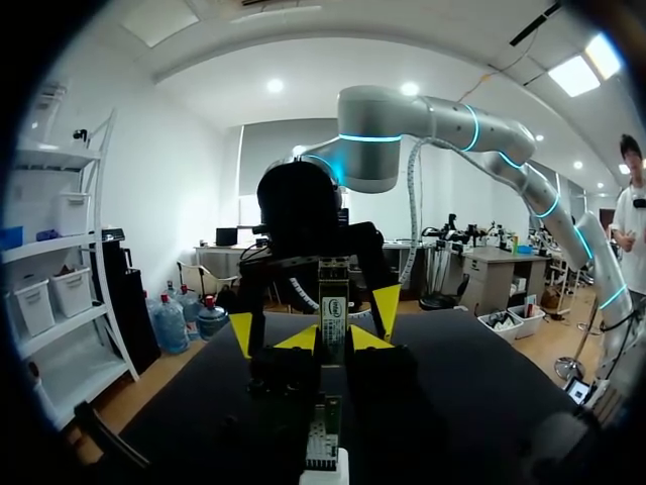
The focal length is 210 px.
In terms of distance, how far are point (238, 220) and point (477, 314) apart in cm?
321.5

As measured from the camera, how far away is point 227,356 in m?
0.35

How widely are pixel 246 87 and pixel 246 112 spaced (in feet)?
2.19

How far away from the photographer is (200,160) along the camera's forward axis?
88.88 inches

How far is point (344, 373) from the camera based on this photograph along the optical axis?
33.0 centimetres

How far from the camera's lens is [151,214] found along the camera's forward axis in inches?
60.03

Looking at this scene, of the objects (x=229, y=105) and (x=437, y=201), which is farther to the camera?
(x=437, y=201)

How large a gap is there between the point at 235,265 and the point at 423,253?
2.72 m

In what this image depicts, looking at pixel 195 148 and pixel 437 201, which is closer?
pixel 195 148

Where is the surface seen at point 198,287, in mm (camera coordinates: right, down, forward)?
(-1260, 378, 1677)

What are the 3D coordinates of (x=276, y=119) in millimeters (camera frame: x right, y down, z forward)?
(-850, -1902, 2686)

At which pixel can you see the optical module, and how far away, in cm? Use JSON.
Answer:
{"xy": [333, 304], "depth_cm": 10.4}

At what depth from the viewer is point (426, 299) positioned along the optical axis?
1.59 meters

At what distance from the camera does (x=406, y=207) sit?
274.9 cm

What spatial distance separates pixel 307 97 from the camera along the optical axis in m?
2.11

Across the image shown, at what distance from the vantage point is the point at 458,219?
8.670ft

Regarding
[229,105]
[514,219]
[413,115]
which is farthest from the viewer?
[514,219]

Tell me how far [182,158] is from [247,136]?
121.0cm
